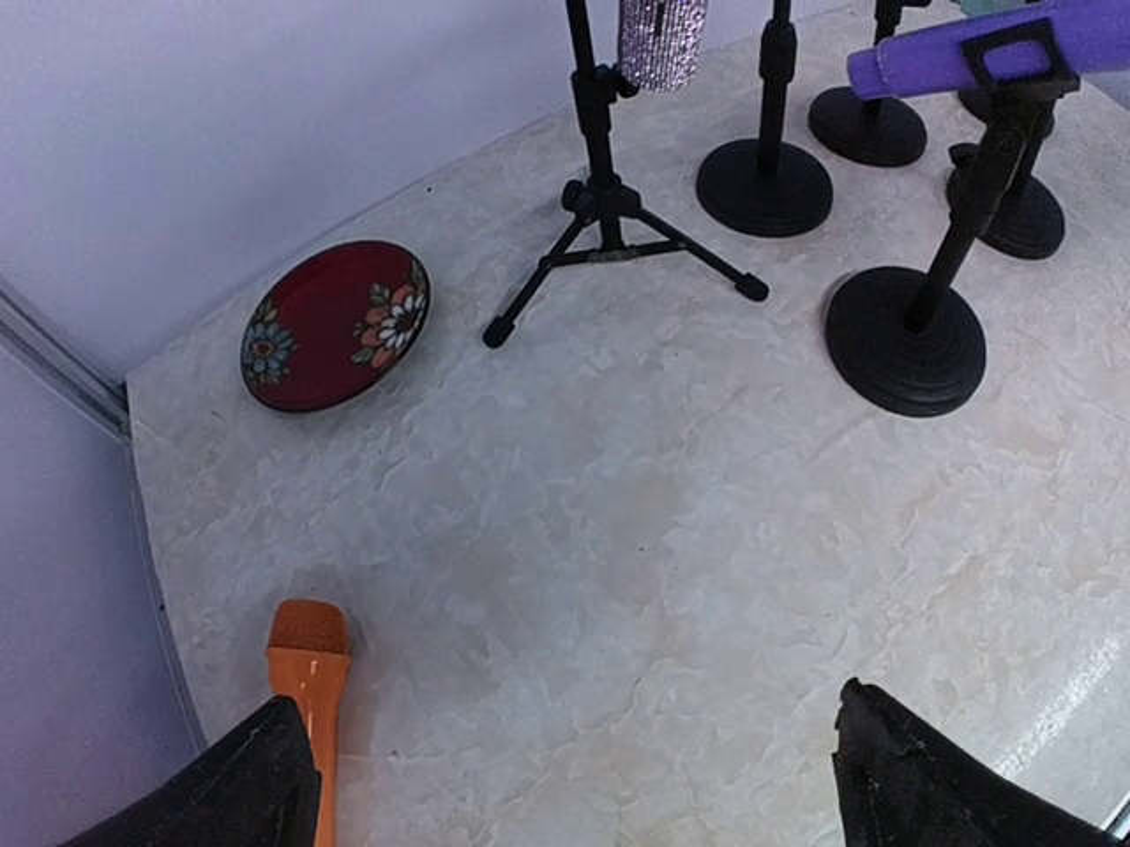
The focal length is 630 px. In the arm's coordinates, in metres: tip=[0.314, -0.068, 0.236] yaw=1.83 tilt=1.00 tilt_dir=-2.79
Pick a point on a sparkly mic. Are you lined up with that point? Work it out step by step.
Sparkly mic: at (661, 30)
Spot straight below the gripper: (640, 748)
Error right in the image: about 0.042 m
Error up in the image: about 0.244 m
Image right, in the arm's axes = (cos(yaw), sin(yaw)) = (cos(1.83), sin(1.83)) = (-0.256, 0.967)
Image up, in the arm's axes = (-sin(yaw), cos(yaw)) = (-0.967, -0.256)
Move = error right * image right + error up * image up = 0.042 * (-0.256, 0.967) + 0.244 * (-0.967, -0.256) = (-0.247, -0.022) m
Goal = tip + move = (0.314, -0.068) + (-0.247, -0.022) = (0.067, -0.090) m
Length of the move = sqrt((-0.247)^2 + (-0.022)^2) = 0.248 m
Lined up (within 0.02 m)? 0.248 >= 0.02, so no
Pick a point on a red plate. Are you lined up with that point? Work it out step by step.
Red plate: at (336, 325)
Spot straight below the gripper: (640, 748)
Error right in the image: about -0.206 m
Error up in the image: about 0.293 m
Image right, in the arm's axes = (cos(yaw), sin(yaw)) = (cos(1.83), sin(1.83)) = (-0.256, 0.967)
Image up, in the arm's axes = (-sin(yaw), cos(yaw)) = (-0.967, -0.256)
Move = error right * image right + error up * image up = -0.206 * (-0.256, 0.967) + 0.293 * (-0.967, -0.256) = (-0.231, -0.274) m
Goal = tip + move = (0.314, -0.068) + (-0.231, -0.274) = (0.083, -0.342) m
Length of the move = sqrt((-0.231)^2 + (-0.274)^2) = 0.358 m
Lined up (within 0.02 m)? 0.358 >= 0.02, so no
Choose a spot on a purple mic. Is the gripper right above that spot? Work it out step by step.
Purple mic: at (915, 62)
Spot straight below the gripper: (640, 748)
Error right in the image: about 0.158 m
Error up in the image: about 0.240 m
Image right, in the arm's axes = (cos(yaw), sin(yaw)) = (cos(1.83), sin(1.83)) = (-0.256, 0.967)
Image up, in the arm's axes = (-sin(yaw), cos(yaw)) = (-0.967, -0.256)
Move = error right * image right + error up * image up = 0.158 * (-0.256, 0.967) + 0.240 * (-0.967, -0.256) = (-0.273, 0.091) m
Goal = tip + move = (0.314, -0.068) + (-0.273, 0.091) = (0.041, 0.023) m
Length of the move = sqrt((-0.273)^2 + 0.091^2) = 0.288 m
Lined up (within 0.02 m)? 0.288 >= 0.02, so no
